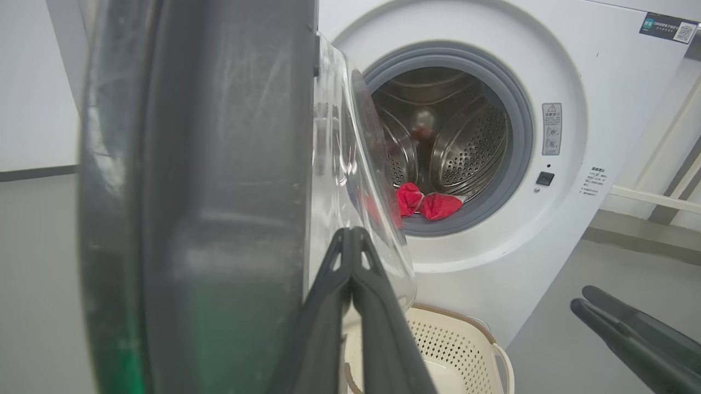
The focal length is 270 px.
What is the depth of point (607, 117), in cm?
35.7
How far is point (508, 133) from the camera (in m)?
0.413
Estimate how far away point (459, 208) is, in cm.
52.6
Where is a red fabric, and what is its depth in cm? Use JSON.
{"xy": [439, 204], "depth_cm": 54.4}
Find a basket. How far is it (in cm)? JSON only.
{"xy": [456, 343], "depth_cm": 57.2}
